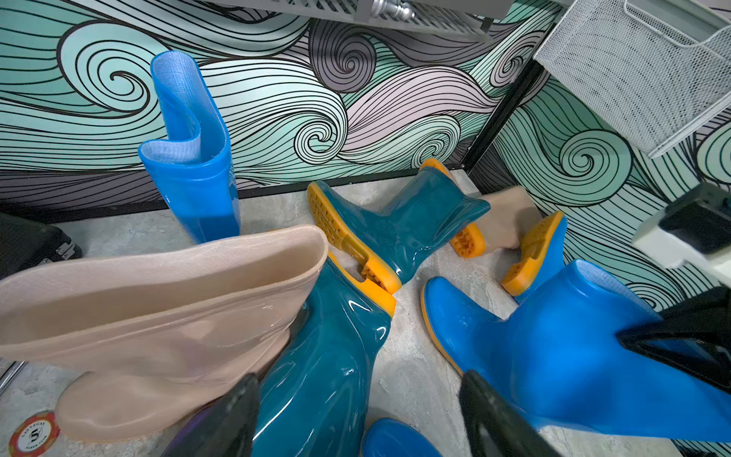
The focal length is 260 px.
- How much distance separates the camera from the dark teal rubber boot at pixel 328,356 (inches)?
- Roughly 12.9 inches from the viewpoint.
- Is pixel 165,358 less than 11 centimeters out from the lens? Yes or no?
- No
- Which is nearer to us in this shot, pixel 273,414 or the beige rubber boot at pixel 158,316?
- Looks like the beige rubber boot at pixel 158,316.
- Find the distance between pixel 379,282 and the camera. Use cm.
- Maybe 43.8 centimeters.
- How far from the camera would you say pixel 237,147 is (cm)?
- Roughly 47.6 centimeters from the viewpoint.
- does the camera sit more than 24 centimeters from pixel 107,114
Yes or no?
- Yes
